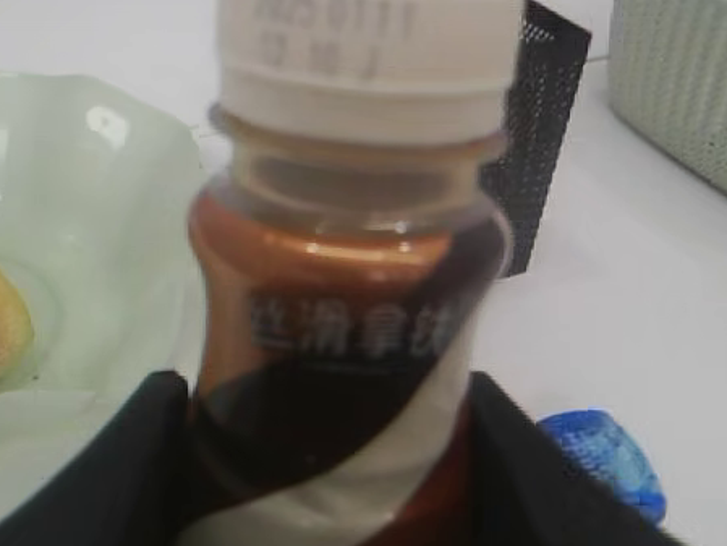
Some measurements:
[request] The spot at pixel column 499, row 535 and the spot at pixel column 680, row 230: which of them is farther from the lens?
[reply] The farther one is the spot at pixel column 680, row 230.
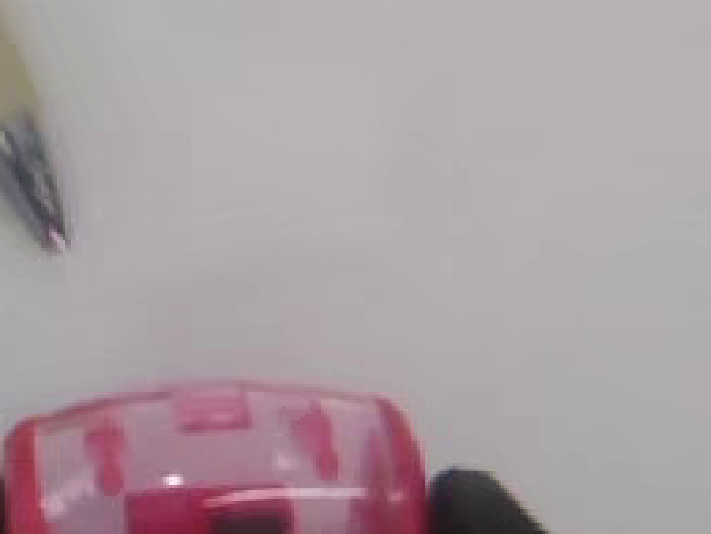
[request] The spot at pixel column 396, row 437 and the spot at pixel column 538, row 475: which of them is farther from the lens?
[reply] The farther one is the spot at pixel column 538, row 475.
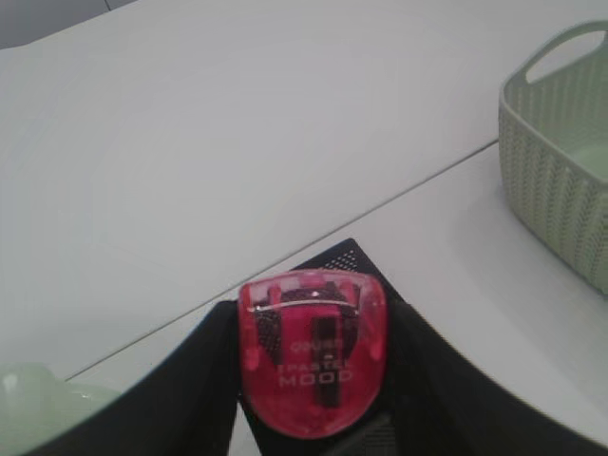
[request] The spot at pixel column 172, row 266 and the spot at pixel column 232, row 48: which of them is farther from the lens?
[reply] The farther one is the spot at pixel column 232, row 48.
